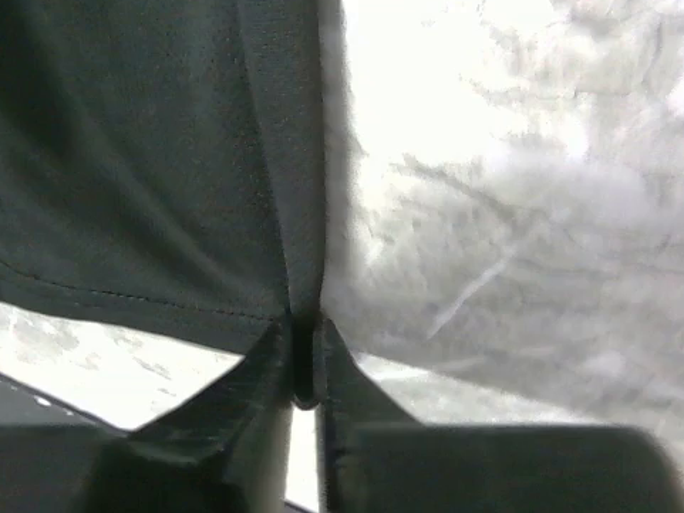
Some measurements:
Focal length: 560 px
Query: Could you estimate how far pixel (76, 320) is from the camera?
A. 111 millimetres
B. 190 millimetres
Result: B. 190 millimetres
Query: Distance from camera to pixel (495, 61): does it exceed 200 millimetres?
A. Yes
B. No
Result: B. No
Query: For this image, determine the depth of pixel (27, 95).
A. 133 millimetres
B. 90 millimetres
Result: A. 133 millimetres
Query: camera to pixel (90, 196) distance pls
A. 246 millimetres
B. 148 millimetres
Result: B. 148 millimetres
